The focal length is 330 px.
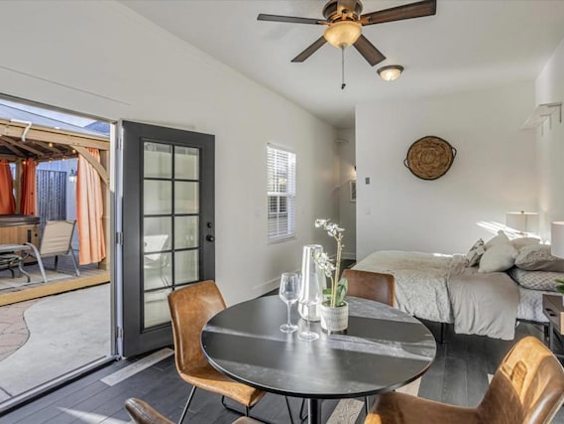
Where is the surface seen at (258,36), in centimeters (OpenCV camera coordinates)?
(-23, -169, 314)

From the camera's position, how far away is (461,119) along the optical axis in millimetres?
4735

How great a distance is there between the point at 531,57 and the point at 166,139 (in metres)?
4.02

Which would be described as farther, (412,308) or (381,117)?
(381,117)

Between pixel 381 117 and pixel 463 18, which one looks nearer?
pixel 463 18

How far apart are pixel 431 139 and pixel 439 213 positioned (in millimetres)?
1144

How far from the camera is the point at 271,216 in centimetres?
501

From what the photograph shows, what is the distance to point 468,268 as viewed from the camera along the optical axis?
313cm

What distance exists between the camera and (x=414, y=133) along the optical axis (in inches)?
198

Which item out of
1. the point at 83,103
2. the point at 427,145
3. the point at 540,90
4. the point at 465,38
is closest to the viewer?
the point at 83,103

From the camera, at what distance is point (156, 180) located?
2.99m

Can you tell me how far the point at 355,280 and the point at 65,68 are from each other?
8.42 feet

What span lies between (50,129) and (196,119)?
291 centimetres

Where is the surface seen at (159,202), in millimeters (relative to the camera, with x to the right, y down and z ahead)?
(-1128, -91, 3043)

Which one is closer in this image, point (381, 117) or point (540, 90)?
point (540, 90)

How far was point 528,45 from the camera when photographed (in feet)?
10.7

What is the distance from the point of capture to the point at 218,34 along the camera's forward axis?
10.3ft

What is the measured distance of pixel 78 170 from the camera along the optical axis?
5.68 meters

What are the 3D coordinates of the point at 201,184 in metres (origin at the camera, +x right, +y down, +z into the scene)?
(-0.80, -0.28, 3.31)

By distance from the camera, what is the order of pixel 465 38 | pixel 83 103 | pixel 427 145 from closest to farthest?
pixel 83 103 → pixel 465 38 → pixel 427 145

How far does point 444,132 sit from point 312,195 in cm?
245

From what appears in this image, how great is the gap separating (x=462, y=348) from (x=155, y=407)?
2587 millimetres

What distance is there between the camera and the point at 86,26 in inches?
99.4
